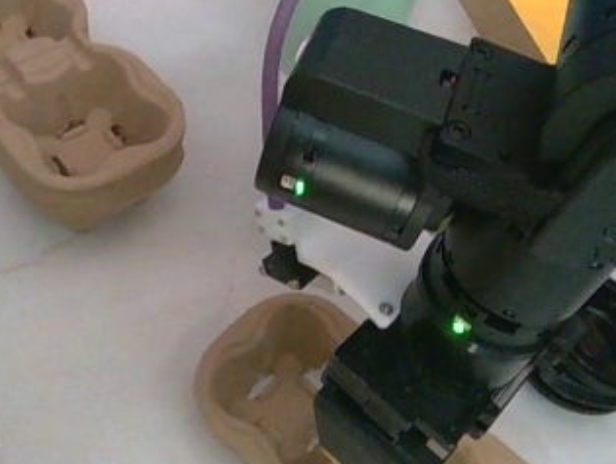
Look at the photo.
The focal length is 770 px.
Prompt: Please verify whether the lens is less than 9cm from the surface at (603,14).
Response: No.

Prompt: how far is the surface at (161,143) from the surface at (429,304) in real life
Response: 22.8cm.

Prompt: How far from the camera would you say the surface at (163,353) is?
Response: 47.5cm.

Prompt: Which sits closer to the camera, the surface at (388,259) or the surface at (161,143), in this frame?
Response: The surface at (388,259).

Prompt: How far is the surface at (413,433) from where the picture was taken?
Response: 32.6cm.

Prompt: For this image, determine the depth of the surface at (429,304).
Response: 29.8cm.

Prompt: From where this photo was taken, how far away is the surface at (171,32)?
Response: 62.5cm.

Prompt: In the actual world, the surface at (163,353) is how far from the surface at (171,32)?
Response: 28.2cm.

